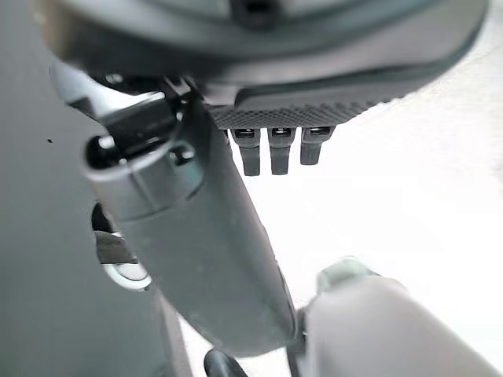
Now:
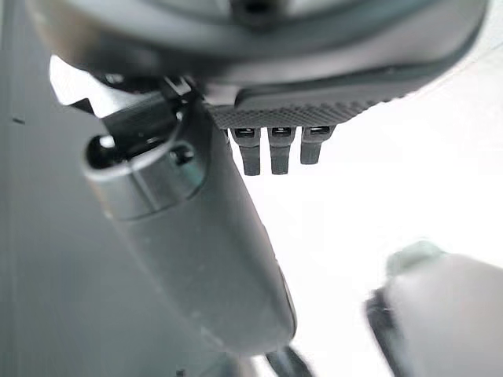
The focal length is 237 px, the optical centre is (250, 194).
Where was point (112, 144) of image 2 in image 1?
on the gripper
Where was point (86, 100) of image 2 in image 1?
on the gripper
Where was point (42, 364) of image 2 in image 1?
out of view
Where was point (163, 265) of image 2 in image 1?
on the gripper
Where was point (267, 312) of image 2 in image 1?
on the gripper
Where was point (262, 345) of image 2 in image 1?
on the gripper
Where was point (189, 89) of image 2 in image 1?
on the gripper
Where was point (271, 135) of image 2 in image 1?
on the gripper
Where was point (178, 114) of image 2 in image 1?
on the gripper
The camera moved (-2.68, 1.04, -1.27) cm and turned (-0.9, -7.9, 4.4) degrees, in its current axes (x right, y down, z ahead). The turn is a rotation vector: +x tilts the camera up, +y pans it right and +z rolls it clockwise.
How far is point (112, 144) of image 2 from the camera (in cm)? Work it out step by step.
Same point in image 1: it moves with the camera, so can't triangulate
Estimated depth ~ 5.6 cm
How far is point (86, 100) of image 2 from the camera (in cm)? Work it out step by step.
Same point in image 1: it moves with the camera, so can't triangulate
Estimated depth ~ 5.1 cm
